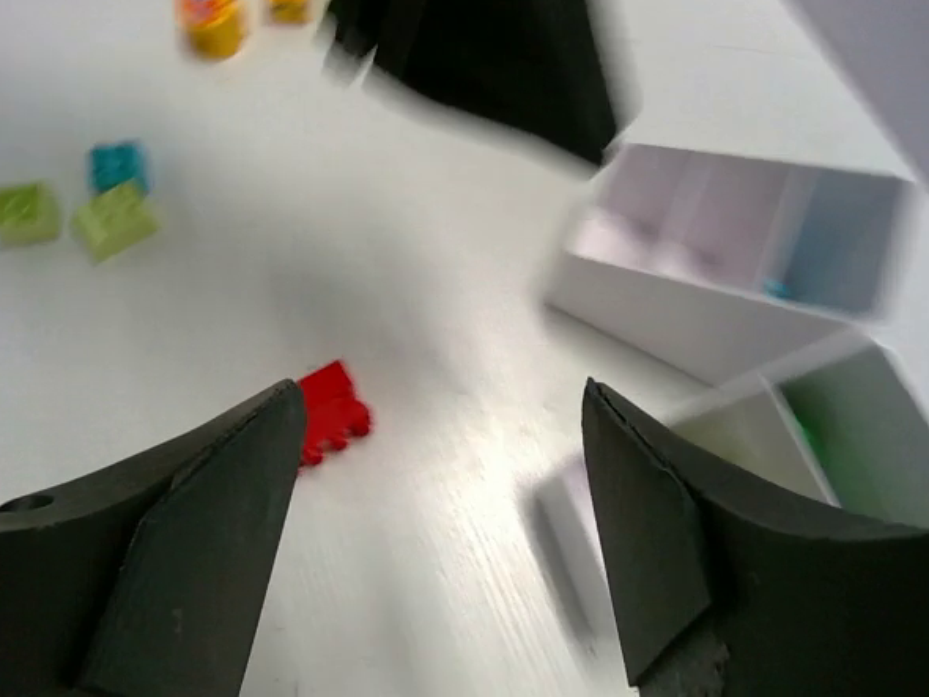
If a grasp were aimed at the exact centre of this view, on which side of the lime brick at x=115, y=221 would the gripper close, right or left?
right
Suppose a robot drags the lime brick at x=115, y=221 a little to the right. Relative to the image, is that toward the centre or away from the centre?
toward the centre
